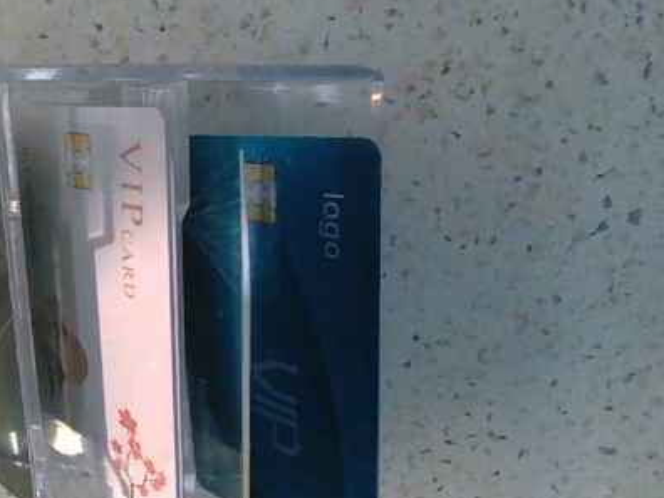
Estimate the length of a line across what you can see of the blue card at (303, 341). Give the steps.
Actual size ~ 3.7 cm
Endpoints: (185, 340), (378, 342)
Size in the image = sqrt((378 - 185)**2 + (342 - 340)**2) = 193 px
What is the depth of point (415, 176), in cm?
17.3
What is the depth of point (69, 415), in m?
0.146
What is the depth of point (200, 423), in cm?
13.4
